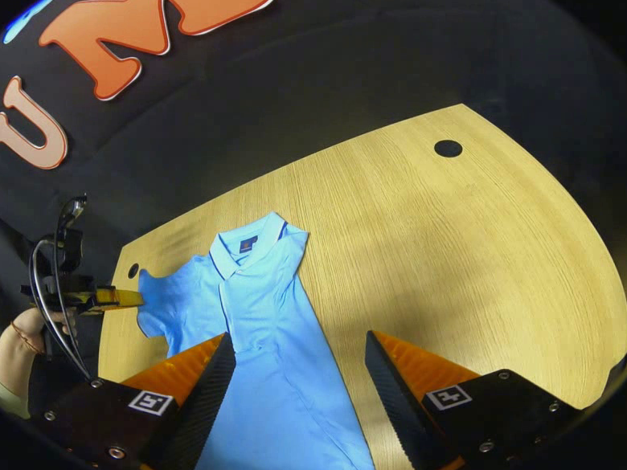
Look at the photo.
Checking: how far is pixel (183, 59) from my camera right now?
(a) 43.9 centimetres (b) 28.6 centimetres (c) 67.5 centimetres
b
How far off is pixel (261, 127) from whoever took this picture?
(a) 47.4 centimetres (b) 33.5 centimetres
a
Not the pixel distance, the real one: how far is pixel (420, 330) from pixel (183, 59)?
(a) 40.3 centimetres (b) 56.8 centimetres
b
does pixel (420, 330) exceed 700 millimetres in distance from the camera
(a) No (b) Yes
a
